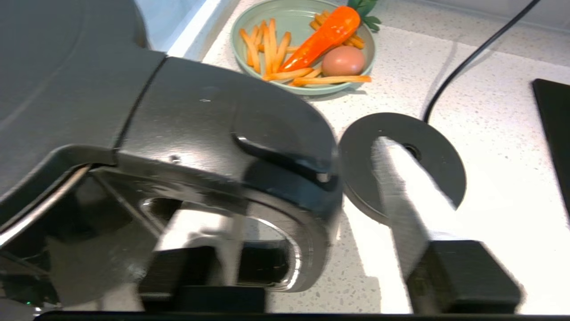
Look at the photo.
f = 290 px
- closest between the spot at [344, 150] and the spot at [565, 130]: The spot at [344, 150].
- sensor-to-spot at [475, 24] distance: 42.6 centimeters.
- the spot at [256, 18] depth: 42.5 centimeters.
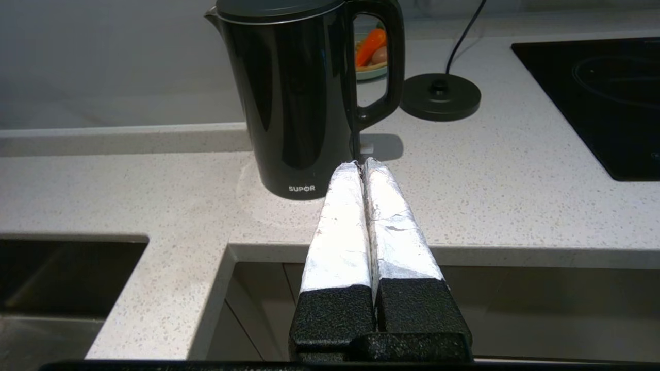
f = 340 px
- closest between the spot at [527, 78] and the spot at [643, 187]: The spot at [643, 187].
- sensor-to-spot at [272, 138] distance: 38.3 centimeters.
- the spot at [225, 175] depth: 48.2 centimeters.
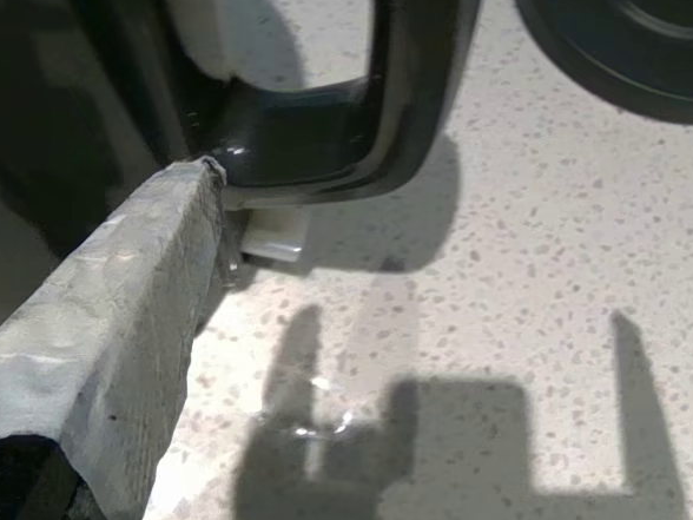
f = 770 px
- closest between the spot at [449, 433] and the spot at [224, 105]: The spot at [224, 105].
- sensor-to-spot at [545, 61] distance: 31.0 centimeters.
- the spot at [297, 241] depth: 25.5 centimeters.
